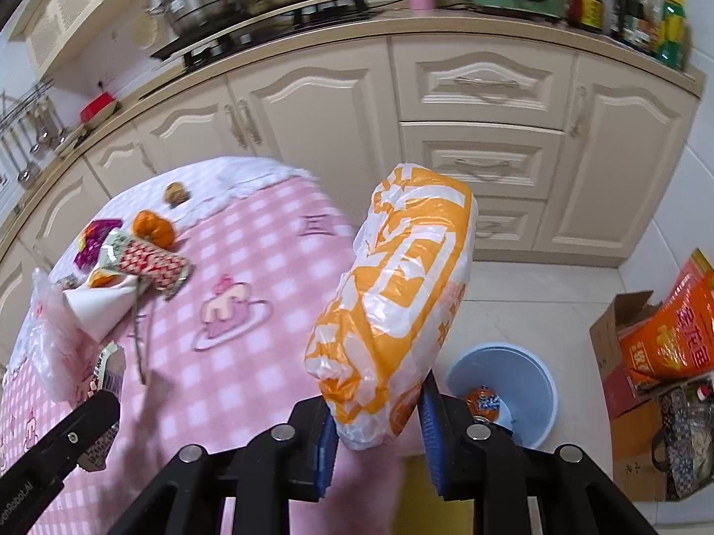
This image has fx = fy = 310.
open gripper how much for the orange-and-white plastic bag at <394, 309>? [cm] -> Probably around 3.9 centimeters.
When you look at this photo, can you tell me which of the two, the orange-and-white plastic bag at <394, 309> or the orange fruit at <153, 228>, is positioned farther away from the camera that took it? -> That's the orange fruit.
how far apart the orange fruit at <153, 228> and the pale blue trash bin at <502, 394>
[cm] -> Just about 81.9 centimeters.
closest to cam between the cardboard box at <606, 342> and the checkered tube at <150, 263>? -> The checkered tube is closer.
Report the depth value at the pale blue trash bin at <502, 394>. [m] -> Depth: 0.755 meters.
